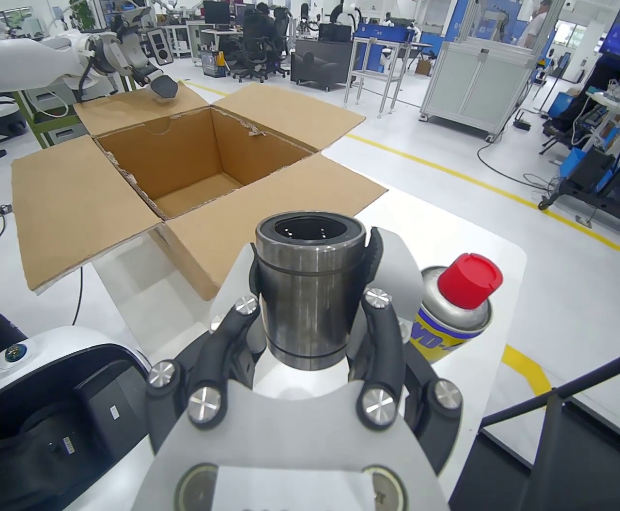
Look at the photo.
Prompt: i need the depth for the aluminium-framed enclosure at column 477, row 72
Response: 2.282 m.

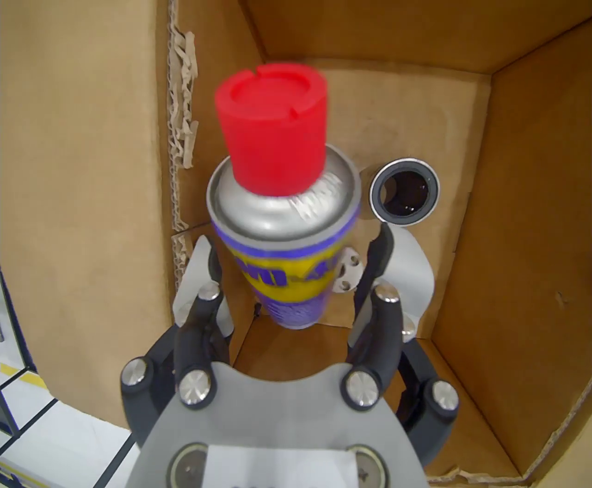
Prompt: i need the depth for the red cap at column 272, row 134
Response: 0.055 m.

